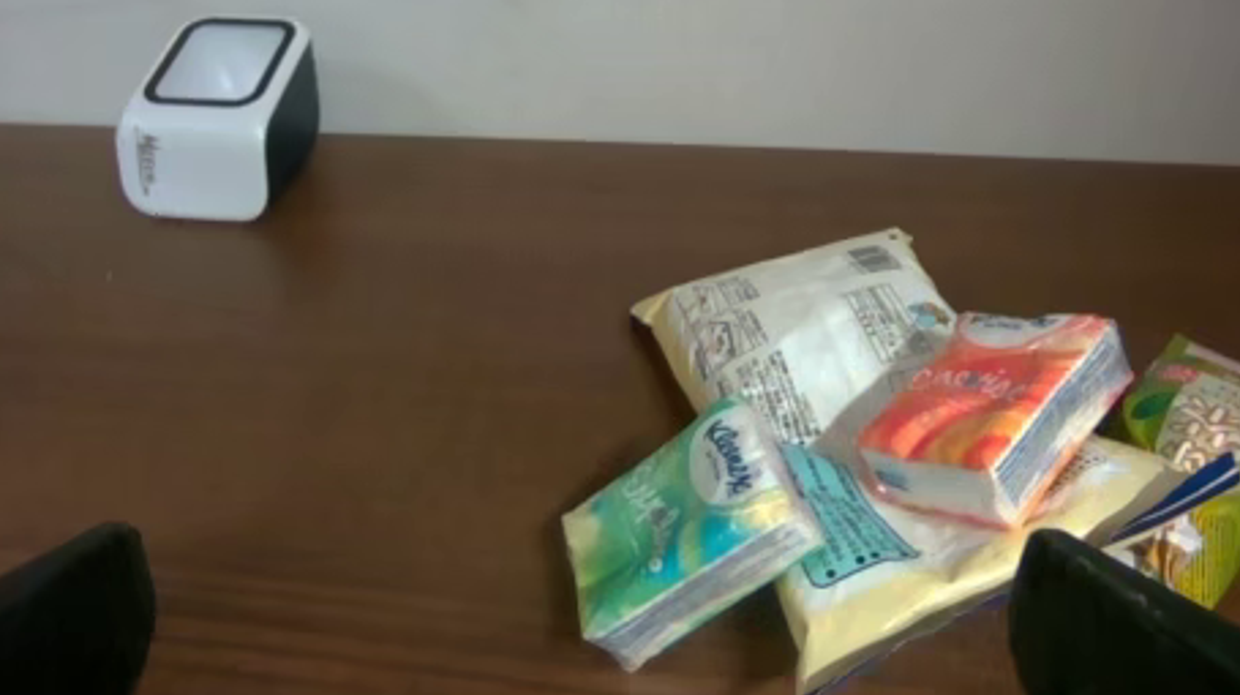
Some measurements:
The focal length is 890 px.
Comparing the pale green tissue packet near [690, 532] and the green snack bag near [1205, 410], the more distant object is the green snack bag.
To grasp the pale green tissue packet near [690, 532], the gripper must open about seven centimetres.
